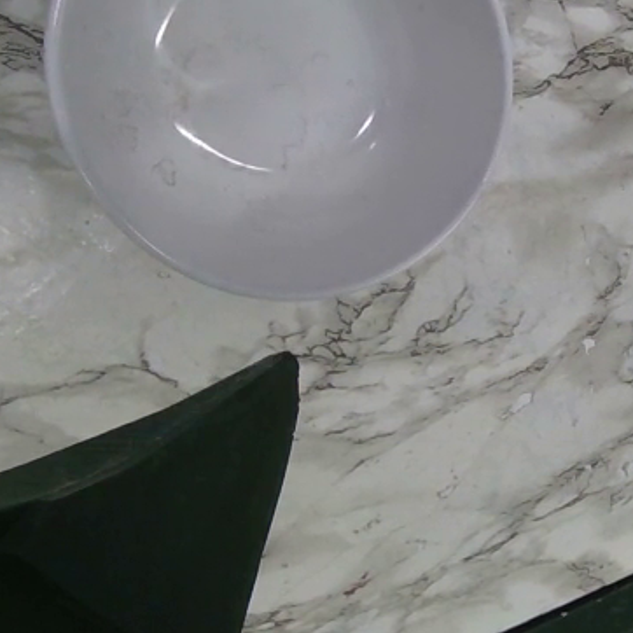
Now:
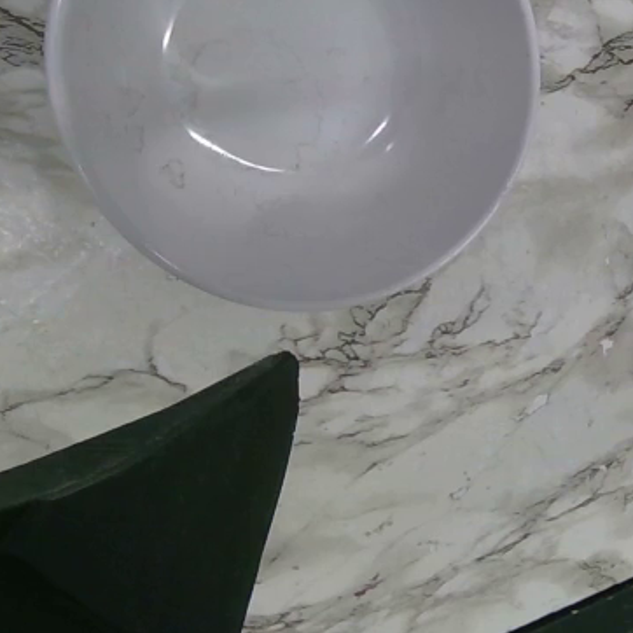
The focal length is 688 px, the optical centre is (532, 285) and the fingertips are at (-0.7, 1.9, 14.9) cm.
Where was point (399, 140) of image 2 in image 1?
[380, 142]
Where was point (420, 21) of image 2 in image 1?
[400, 29]
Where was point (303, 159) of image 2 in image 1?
[289, 160]
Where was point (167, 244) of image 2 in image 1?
[160, 239]
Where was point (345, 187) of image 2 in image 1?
[329, 187]
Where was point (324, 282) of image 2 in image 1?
[309, 274]
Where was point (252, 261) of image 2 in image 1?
[240, 253]
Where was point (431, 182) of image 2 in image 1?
[411, 180]
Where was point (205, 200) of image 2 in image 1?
[196, 197]
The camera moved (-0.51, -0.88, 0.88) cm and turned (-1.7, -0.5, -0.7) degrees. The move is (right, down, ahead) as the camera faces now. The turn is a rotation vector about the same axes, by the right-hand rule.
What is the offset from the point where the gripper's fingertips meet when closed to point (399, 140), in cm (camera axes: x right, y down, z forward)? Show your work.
In image 1: (380, 142)
Lens distortion: small
Corrected for the turn = (380, 142) rotated by (1.7, 0.5, 0.7) degrees = (387, 119)
Shift in y = 119 - 140 = -21 px
Pixels from centre = 119 - 285 = -166 px
Depth = (focal length · move down - pixels from centre · move ahead) / shift = (688 · (-0.88) - (-166) · 0.88) / (-21) = (-605.44 - (-146.08)) / (-21) = -459.36 / (-21) = 21.9 cm
Right of the camera = (x - centre x) · depth / focal length = (399 - 532) · 21.9 / 688 = -4.2 cm
Down from the camera = (y - centre y) · depth / focal length = (140 - 285) · 21.9 / 688 = -4.6 cm
Offset = (right, down, depth) - fingertips = (-4.2, -4.6, 21.9) - (-0.7, 1.9, 14.9) = (-3.5, -6.5, 7.0) cm
Would closing now pinch that exact spot? no
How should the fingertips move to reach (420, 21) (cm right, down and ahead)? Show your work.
In image 1: (400, 29)
Lens distortion: small
Corrected for the turn = (400, 29) rotated by (1.7, 0.5, 0.7) degrees = (408, 4)
Shift in y = 4 - 21 = -17 px
Pixels from centre = 4 - 285 = -281 px
Depth = (focal length · move down - pixels from centre · move ahead) / shift = (688 · (-0.88) - (-281) · 0.88) / (-17) = (-605.44 - (-247.28)) / (-17) = -358.16 / (-17) = 21.1 cm
Right of the camera = (x - centre x) · depth / focal length = (420 - 532) · 21.1 / 688 = -3.4 cm
Down from the camera = (y - centre y) · depth / focal length = (21 - 285) · 21.1 / 688 = -8.1 cm
Offset = (right, down, depth) - fingertips = (-3.4, -8.1, 21.1) - (-0.7, 1.9, 14.9) = (-2.7, -10.0, 6.2) cm
Would closing now pinch that exact spot? no
